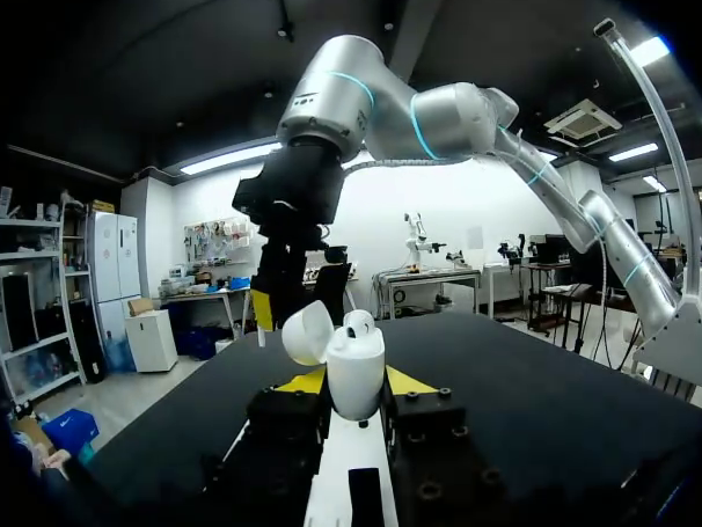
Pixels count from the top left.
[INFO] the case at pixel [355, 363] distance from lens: 0.08 meters
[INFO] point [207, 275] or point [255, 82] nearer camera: point [255, 82]
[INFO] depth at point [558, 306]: 2.32 meters
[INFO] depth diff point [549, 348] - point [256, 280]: 0.12 meters
